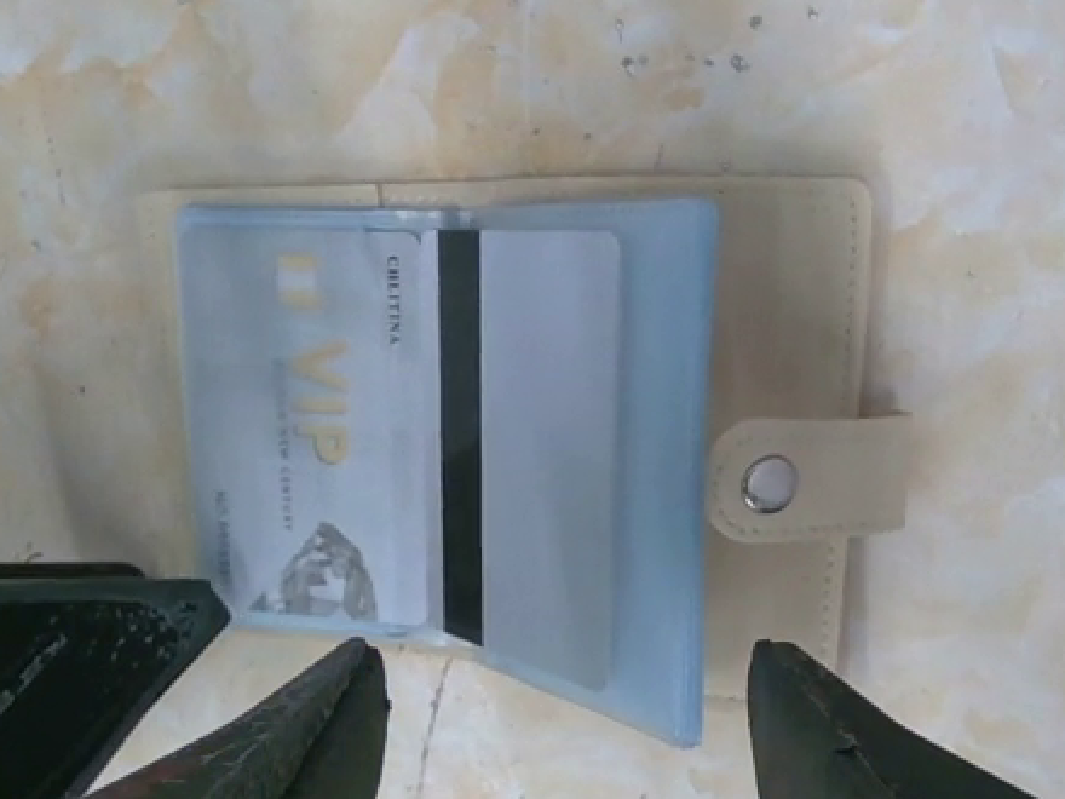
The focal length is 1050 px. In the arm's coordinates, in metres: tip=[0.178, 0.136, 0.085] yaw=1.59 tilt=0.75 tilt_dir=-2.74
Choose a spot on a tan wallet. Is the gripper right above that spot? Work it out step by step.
Tan wallet: pixel (807, 461)
Spot straight below the gripper: (668, 575)
Error right in the picture ≈ 0.024 m
Error up in the picture ≈ 0.023 m
Picture right, in the arm's axes = (cos(yaw), sin(yaw)) = (cos(1.59), sin(1.59)) = (-0.019, 1.000)
Picture up, in the arm's axes = (-sin(yaw), cos(yaw)) = (-1.000, -0.019)
Move = error right × picture right + error up × picture up = 0.024 × (-0.019, 1.000) + 0.023 × (-1.000, -0.019) = (-0.023, 0.024) m
Target = tip + move = (0.178, 0.136) + (-0.023, 0.024) = (0.155, 0.160) m
Distance to move = √((-0.023)² + 0.024²) = 0.033 m
Lined up (within 0.02 m)? 0.033 ≥ 0.02, so no
